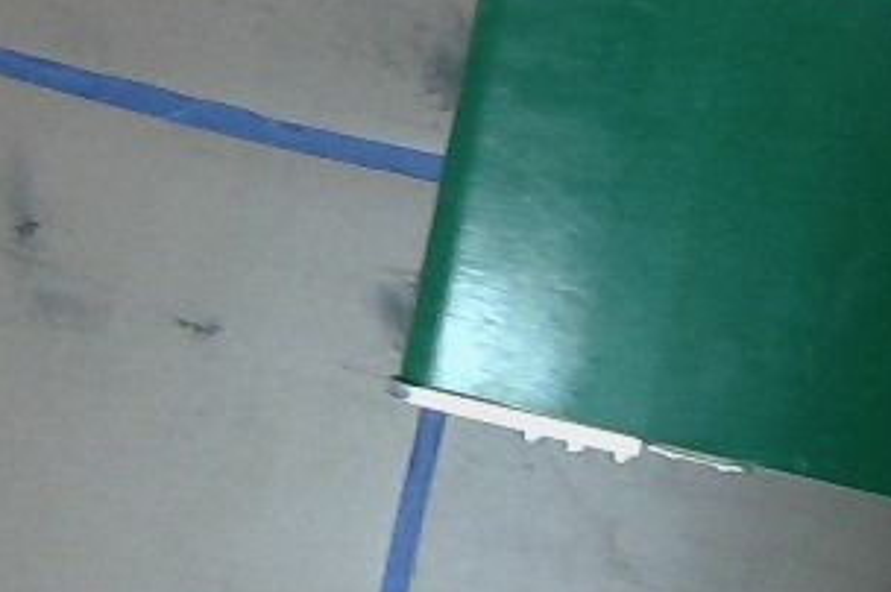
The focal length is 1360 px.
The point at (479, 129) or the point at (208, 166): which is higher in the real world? point at (479, 129)
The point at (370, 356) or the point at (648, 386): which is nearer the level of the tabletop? point at (370, 356)
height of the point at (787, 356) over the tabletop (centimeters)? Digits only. 7.1
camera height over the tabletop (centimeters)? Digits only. 47.9
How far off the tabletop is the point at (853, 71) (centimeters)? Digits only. 7.1
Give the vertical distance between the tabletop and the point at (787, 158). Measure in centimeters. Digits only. 7.0
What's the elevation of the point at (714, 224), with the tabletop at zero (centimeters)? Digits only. 7.0
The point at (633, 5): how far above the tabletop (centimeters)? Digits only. 7.1
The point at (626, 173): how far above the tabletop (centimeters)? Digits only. 7.0
